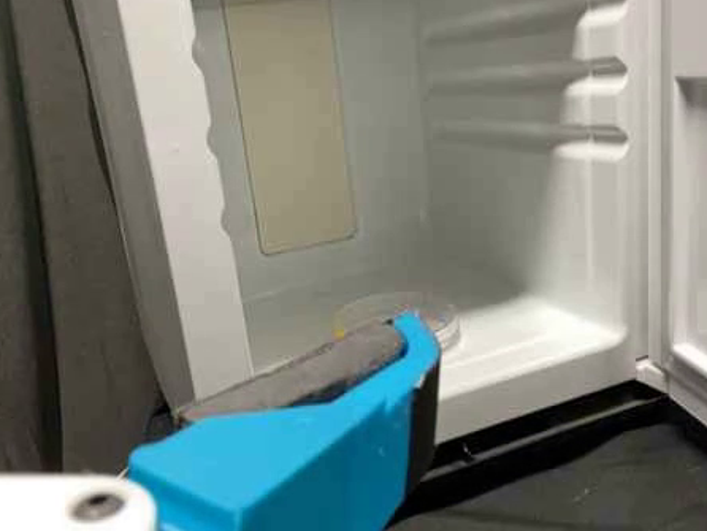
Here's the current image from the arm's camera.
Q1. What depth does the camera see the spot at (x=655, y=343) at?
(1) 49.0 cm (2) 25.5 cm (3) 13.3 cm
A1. 1

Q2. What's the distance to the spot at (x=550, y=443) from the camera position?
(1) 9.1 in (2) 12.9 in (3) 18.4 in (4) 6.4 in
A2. 3

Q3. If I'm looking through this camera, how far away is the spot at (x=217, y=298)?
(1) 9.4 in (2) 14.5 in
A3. 2

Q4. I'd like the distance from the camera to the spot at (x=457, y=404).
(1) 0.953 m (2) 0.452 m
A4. 2

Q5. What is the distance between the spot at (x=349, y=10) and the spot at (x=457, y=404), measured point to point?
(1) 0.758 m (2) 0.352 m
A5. 2

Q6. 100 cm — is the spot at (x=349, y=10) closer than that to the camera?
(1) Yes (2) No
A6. 1

